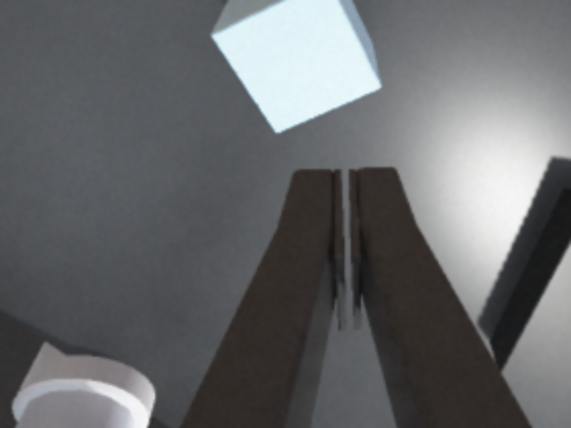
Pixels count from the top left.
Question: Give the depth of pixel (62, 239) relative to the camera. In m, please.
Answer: 0.319

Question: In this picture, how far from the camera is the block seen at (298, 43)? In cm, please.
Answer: 17.8

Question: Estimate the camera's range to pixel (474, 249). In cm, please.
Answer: 30.7

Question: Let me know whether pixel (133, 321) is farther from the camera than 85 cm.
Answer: no

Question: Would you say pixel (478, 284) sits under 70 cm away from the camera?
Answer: yes

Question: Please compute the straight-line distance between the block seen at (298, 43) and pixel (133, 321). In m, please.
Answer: 0.249

